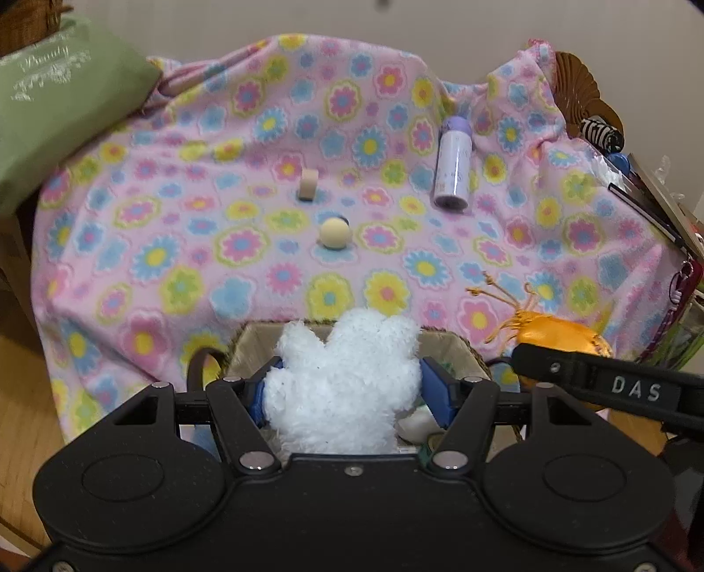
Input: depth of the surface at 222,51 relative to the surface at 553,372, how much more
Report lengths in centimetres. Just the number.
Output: 36.2
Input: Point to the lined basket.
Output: 458,348
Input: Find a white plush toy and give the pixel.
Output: 348,374
